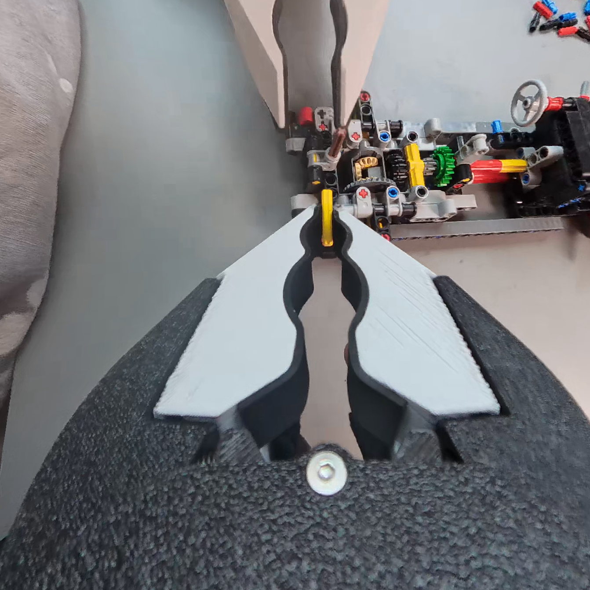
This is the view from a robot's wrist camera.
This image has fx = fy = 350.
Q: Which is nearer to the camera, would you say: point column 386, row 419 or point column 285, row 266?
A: Point column 386, row 419
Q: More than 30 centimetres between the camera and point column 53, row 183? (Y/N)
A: N
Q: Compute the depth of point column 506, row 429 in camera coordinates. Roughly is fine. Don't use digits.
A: Six centimetres
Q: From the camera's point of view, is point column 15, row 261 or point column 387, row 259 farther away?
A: Point column 15, row 261
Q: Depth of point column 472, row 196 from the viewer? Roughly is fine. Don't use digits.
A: Nineteen centimetres
